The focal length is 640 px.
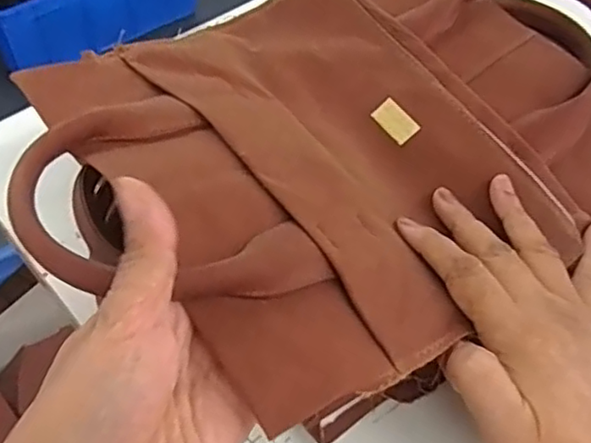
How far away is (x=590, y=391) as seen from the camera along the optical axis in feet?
0.89

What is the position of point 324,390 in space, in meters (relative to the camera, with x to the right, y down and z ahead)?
(0.011, 0.066, 0.244)

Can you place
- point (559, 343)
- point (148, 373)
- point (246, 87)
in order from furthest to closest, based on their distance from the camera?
point (246, 87) → point (559, 343) → point (148, 373)

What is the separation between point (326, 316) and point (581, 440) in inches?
4.59

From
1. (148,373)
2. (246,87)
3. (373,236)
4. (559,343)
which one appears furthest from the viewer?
(246,87)

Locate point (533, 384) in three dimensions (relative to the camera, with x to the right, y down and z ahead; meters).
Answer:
(0.102, 0.070, 0.267)

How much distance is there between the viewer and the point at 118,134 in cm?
31.3

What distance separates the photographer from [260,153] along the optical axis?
0.32m

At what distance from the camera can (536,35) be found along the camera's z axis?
16.10 inches

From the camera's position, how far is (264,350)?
25.0 centimetres

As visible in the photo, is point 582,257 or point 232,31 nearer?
point 582,257

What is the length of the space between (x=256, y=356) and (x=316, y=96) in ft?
0.64

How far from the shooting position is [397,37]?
1.332 feet

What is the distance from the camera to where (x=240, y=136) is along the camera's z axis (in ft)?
1.07

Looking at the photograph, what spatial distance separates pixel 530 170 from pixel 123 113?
22.2 centimetres

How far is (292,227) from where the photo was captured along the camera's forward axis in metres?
0.29

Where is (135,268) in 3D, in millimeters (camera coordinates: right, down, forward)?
(-57, 17, 227)

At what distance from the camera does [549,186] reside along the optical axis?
0.36 metres

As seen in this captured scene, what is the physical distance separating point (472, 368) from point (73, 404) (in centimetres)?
16.1

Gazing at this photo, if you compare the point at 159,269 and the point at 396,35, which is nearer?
the point at 159,269

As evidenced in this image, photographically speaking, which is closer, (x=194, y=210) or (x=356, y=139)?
(x=194, y=210)

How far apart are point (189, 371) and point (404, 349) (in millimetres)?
94

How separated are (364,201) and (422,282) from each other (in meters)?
0.05
